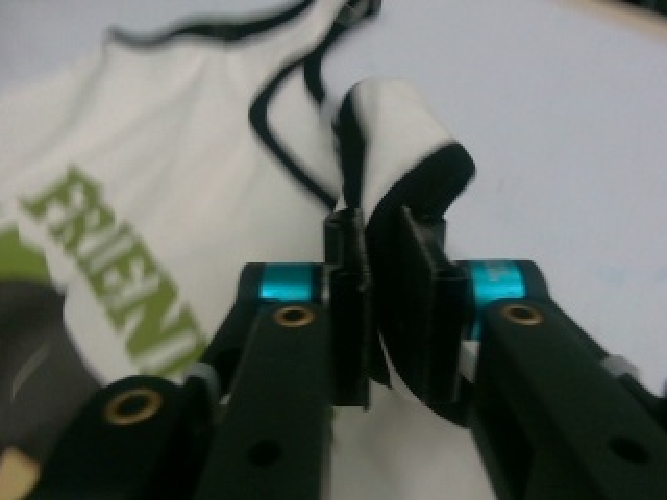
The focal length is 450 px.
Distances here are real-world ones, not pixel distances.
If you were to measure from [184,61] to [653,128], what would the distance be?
0.265 meters

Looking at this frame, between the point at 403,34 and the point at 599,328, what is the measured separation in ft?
0.733

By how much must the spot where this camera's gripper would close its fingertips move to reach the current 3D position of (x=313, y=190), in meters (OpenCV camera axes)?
(-0.018, -0.033, 0.089)

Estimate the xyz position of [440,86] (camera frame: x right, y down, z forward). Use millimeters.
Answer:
(61, -93, 256)

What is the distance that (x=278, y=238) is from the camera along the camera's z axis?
7.24 inches

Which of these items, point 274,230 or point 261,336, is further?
point 274,230

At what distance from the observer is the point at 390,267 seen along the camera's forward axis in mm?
103

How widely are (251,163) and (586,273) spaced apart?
151 mm

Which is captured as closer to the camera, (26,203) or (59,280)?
(59,280)

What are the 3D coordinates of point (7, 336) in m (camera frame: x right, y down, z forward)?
(-0.111, 0.029, 0.153)

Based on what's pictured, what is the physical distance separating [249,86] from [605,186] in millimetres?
191

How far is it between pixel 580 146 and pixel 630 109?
4.9cm

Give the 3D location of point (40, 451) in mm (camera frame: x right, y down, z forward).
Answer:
(-85, 58, 130)

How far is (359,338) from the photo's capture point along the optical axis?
0.082 meters

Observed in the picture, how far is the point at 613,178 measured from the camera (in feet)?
0.676

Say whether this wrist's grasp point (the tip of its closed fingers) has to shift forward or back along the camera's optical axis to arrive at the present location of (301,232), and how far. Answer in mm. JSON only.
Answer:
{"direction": "forward", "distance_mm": 74}

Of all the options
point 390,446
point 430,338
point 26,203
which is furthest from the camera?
point 26,203

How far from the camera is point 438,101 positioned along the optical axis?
0.246 meters

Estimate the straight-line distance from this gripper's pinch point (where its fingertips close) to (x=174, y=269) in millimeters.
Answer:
91

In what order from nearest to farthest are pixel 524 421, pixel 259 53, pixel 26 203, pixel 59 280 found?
pixel 524 421 < pixel 59 280 < pixel 26 203 < pixel 259 53

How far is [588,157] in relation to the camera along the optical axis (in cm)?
21.5

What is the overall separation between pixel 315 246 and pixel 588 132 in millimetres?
156

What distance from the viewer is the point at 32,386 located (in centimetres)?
14.2

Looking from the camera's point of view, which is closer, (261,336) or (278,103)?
(261,336)

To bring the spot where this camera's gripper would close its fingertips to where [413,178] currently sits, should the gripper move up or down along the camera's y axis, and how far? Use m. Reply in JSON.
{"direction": "up", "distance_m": 0.025}

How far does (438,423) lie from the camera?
0.136m

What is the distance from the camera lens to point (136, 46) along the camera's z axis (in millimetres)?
289
